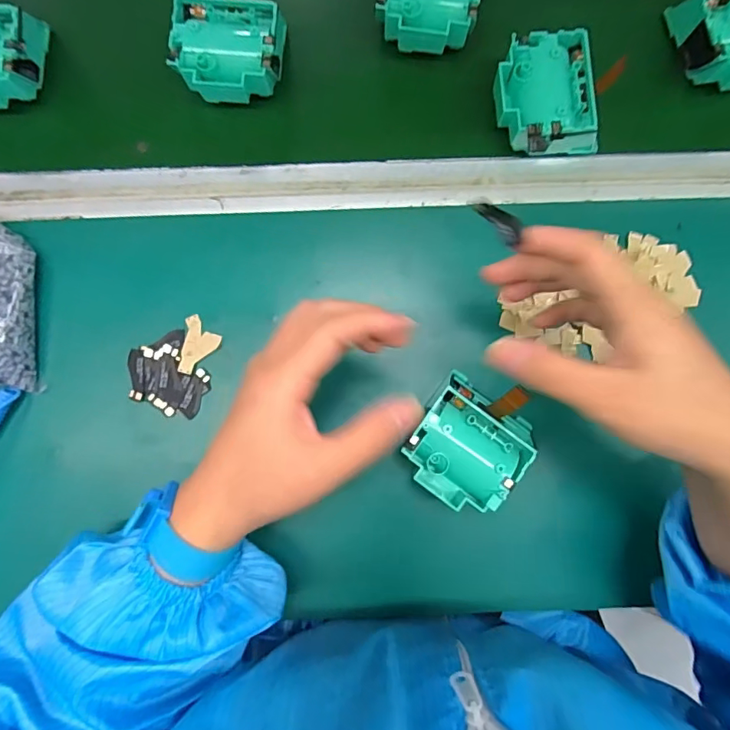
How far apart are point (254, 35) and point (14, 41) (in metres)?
0.17

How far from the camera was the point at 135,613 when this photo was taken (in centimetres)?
24.8

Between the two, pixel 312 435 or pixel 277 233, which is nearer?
pixel 312 435

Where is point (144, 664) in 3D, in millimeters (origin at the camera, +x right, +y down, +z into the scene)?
(-113, 153, 249)

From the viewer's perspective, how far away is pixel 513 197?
1.224ft

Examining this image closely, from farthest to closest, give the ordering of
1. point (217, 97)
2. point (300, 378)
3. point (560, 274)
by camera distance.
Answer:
1. point (217, 97)
2. point (560, 274)
3. point (300, 378)

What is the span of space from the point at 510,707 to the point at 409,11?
434 millimetres

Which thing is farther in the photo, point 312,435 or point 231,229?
point 231,229

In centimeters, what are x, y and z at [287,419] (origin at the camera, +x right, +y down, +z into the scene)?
(-3.8, 2.7, 23.7)

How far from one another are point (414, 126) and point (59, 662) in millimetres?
428

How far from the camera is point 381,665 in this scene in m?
0.26

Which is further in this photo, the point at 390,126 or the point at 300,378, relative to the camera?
the point at 390,126

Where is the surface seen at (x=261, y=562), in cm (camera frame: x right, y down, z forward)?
(-6.5, 12.4, 30.6)

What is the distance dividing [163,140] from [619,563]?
0.49 m

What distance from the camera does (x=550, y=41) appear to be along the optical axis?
1.133 ft

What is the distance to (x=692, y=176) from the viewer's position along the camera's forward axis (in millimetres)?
377

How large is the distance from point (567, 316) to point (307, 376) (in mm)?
169

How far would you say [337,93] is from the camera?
402mm

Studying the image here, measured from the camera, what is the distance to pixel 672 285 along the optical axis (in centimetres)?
36.3

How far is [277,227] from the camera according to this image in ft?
1.23

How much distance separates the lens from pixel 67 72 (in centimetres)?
39.8

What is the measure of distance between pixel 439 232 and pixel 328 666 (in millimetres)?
297

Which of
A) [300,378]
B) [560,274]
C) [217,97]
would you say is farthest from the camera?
[217,97]
